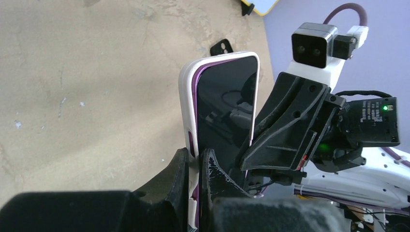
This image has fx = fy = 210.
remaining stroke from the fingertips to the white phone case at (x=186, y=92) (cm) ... 1
